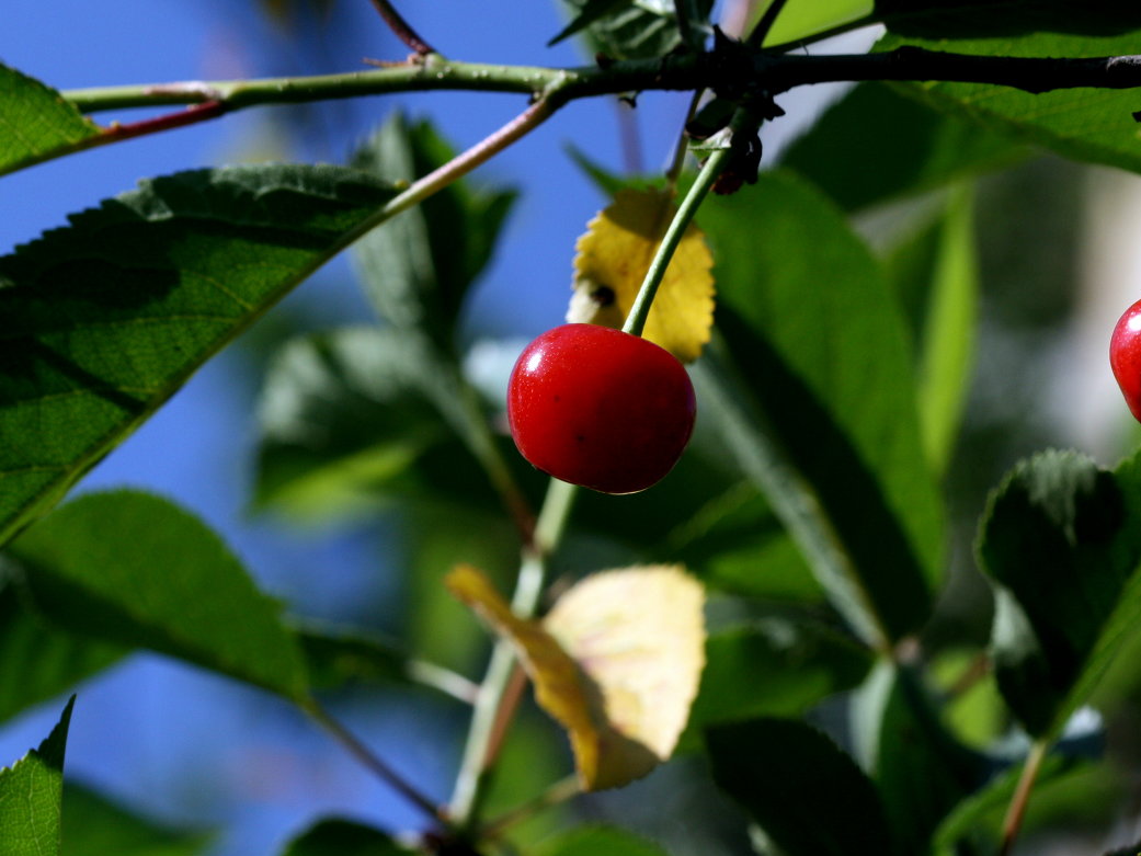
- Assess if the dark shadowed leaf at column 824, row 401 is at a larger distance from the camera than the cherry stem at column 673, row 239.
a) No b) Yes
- b
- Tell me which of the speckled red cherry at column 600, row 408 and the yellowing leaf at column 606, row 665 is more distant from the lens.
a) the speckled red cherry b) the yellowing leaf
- b
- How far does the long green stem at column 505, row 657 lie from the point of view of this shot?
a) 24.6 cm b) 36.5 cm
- a
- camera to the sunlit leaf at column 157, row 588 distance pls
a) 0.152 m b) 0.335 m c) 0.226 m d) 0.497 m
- c
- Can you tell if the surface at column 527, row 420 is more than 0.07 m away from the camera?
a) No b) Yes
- b
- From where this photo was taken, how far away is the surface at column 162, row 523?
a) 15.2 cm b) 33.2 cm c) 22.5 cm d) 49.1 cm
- c
